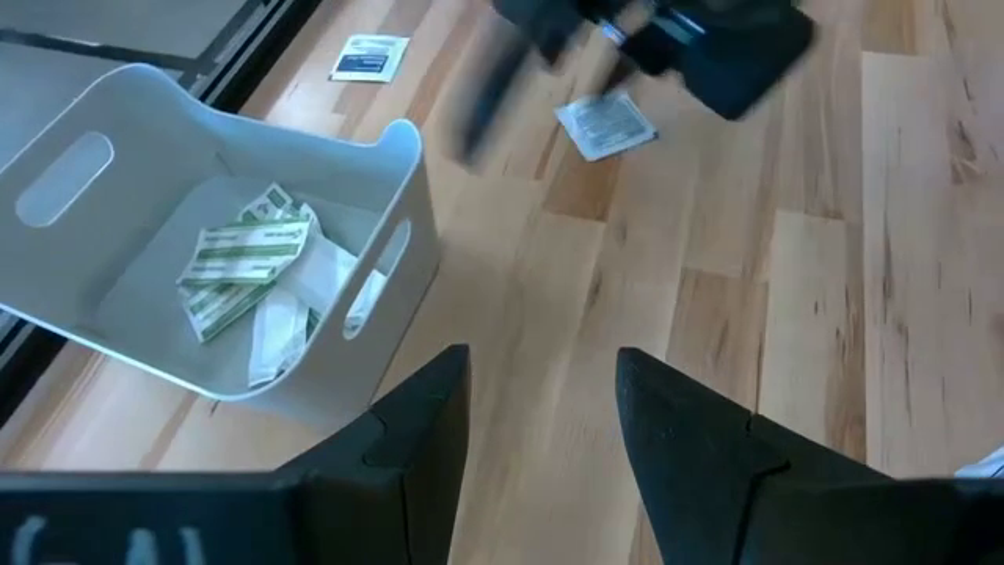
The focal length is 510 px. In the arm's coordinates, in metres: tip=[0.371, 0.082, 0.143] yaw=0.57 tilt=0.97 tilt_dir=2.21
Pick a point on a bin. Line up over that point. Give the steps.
Bin: pixel (113, 195)
Going straight down, the gripper lands at: (560, 510)
Gap right in the picture ~ -0.239 m
Gap up in the picture ~ 0.158 m
Picture right, in the arm's axes = (cos(yaw), sin(yaw)) = (cos(0.57), sin(0.57)) = (0.842, 0.540)
Picture up, in the arm's axes = (-sin(yaw), cos(yaw)) = (-0.540, 0.842)
Move = gap right * picture right + gap up * picture up = -0.239 * (0.842, 0.540) + 0.158 * (-0.540, 0.842) = (-0.287, 0.004) m
New position = tip + move = (0.371, 0.082) + (-0.287, 0.004) = (0.084, 0.086) m
Length of the move = sqrt((-0.287)**2 + 0.004**2) = 0.287 m
Lined up to begin with (within 0.02 m)? 0.287 >= 0.02, so no
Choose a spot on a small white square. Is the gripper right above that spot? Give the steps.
Small white square: pixel (604, 123)
Going straight down, the gripper lands at: (560, 510)
Gap right in the picture ~ 0.043 m
Gap up in the picture ~ 0.226 m
Picture right, in the arm's axes = (cos(yaw), sin(yaw)) = (cos(0.57), sin(0.57)) = (0.842, 0.540)
Picture up, in the arm's axes = (-sin(yaw), cos(yaw)) = (-0.540, 0.842)
Move = gap right * picture right + gap up * picture up = 0.043 * (0.842, 0.540) + 0.226 * (-0.540, 0.842) = (-0.086, 0.214) m
New position = tip + move = (0.371, 0.082) + (-0.086, 0.214) = (0.285, 0.296) m
Length of the move = sqrt((-0.086)**2 + 0.214**2) = 0.231 m
Lined up (within 0.02 m)? 0.231 >= 0.02, so no
